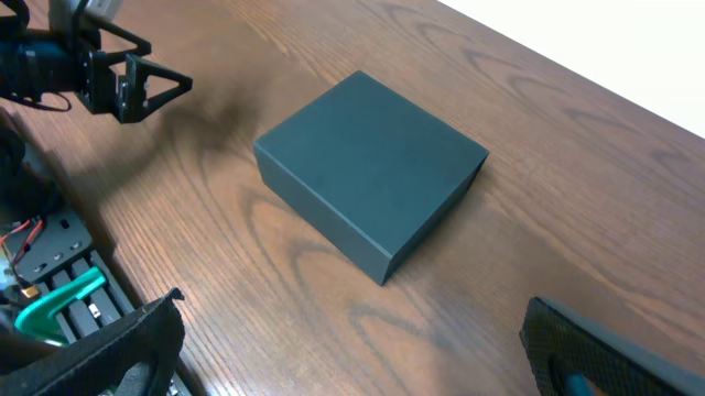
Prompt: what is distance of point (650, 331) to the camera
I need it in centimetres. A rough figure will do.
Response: 38

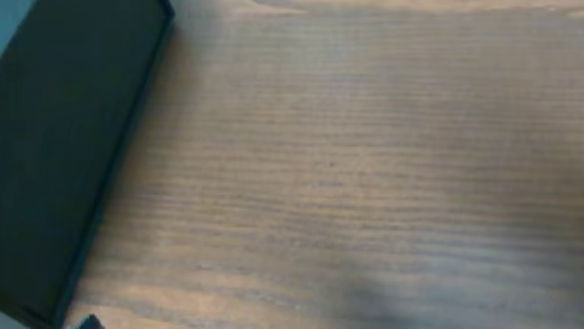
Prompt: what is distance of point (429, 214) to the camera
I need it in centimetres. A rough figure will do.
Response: 22

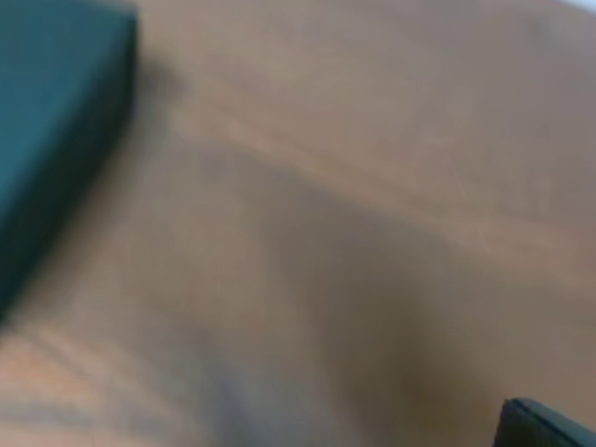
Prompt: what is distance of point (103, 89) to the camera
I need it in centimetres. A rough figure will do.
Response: 30

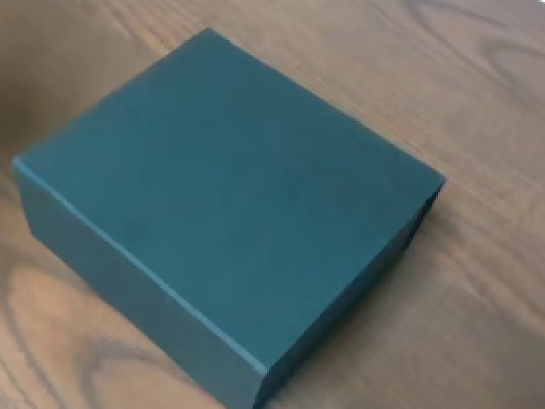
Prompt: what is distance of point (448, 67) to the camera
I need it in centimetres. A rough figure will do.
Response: 62

